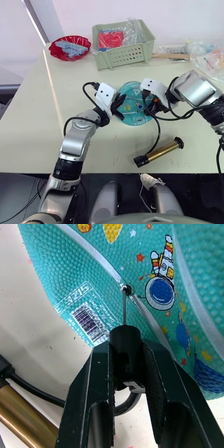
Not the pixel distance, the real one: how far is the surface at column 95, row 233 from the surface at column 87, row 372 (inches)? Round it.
roughly 3 in
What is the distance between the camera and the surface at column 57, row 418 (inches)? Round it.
Looks like 8 in.
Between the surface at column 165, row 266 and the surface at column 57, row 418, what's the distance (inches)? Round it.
Straight line: 8 in.
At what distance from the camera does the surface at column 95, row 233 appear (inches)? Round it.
The depth is 4 in.
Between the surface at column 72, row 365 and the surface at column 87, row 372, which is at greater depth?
The surface at column 72, row 365 lies farther out.
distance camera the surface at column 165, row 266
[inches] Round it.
The camera is 4 in from the surface at column 165, row 266.
